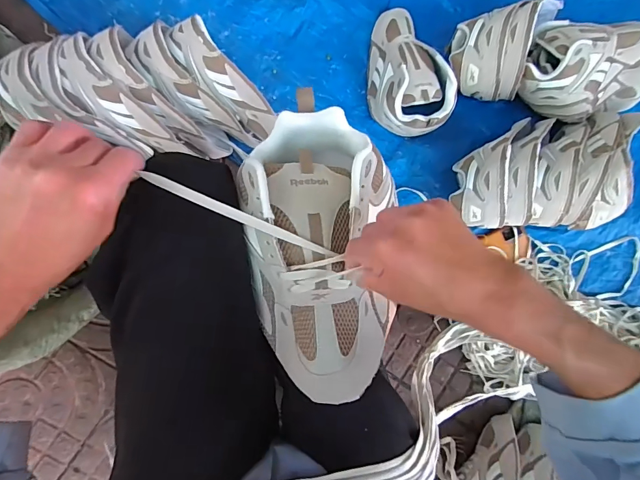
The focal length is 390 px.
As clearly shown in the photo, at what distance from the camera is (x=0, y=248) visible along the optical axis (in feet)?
0.754

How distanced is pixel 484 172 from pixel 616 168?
0.678 feet

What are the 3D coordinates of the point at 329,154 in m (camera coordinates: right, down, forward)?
(0.009, -0.084, 0.384)

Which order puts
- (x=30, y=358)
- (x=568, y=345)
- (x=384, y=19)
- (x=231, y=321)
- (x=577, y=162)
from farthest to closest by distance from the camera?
(x=384, y=19)
(x=577, y=162)
(x=30, y=358)
(x=231, y=321)
(x=568, y=345)

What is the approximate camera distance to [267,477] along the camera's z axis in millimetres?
355

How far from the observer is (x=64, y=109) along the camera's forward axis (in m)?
0.538

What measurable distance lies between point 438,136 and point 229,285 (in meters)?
0.575

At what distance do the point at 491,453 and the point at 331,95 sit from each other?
2.305ft

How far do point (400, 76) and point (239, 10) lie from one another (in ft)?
1.090

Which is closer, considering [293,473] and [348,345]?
[348,345]

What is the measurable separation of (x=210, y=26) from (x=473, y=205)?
1.861ft

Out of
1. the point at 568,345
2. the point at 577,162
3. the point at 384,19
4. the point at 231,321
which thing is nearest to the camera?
the point at 568,345

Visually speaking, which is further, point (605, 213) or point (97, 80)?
point (605, 213)

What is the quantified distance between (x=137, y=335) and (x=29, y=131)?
165 mm

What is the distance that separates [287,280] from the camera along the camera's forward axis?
0.322 meters

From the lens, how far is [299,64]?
73.6 centimetres

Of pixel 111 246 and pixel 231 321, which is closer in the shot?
pixel 111 246

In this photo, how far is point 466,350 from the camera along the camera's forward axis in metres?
0.732

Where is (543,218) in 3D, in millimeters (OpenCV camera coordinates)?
(384, -37, 671)

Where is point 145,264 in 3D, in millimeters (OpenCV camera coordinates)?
(-135, 19, 302)

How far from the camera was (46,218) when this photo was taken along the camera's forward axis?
232 millimetres

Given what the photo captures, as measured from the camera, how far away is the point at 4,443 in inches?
10.20

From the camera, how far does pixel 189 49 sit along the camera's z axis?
22.20 inches
